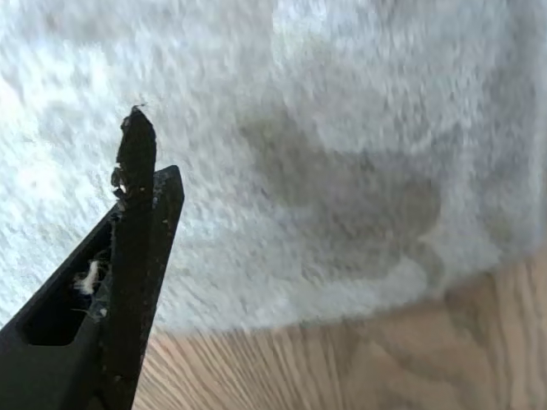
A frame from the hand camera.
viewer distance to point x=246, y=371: 0.304 metres
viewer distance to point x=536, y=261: 0.258 metres
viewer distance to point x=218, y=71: 0.165 metres
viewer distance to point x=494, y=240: 0.230 metres
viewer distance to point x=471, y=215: 0.215 metres
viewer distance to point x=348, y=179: 0.193 metres
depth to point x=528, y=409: 0.360 metres
